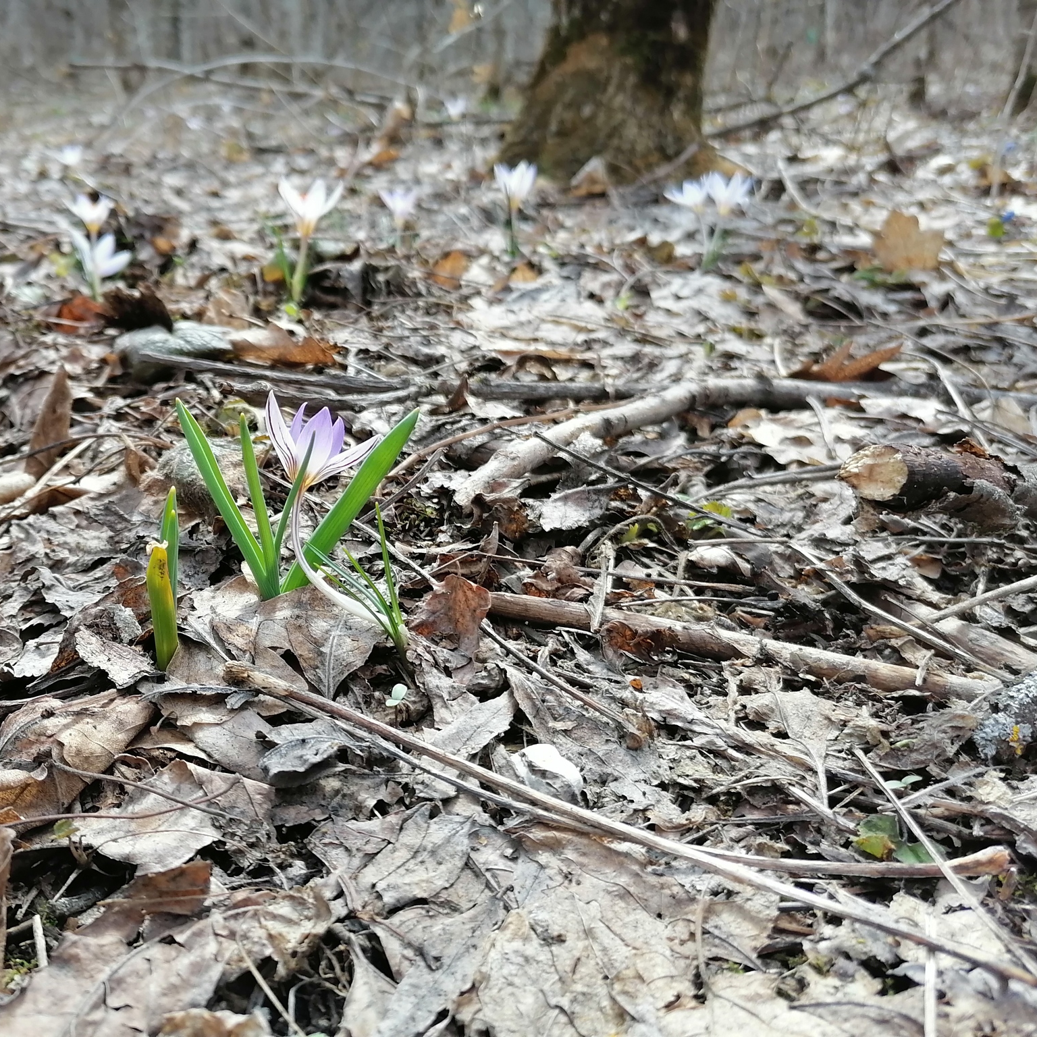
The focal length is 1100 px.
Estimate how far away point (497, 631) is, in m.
0.60
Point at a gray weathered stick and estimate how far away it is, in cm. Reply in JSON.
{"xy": [743, 649], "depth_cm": 57.4}
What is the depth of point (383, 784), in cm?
49.2
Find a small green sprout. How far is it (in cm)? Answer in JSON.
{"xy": [164, 584], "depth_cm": 52.2}
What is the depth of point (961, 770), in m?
0.49
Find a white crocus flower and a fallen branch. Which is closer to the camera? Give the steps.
White crocus flower: at (321, 465), depth ≈ 54.7 cm
Fallen branch: at (605, 823), depth ≈ 45.7 cm
Compare the depths: 45.7 < 54.7
Closer: fallen branch
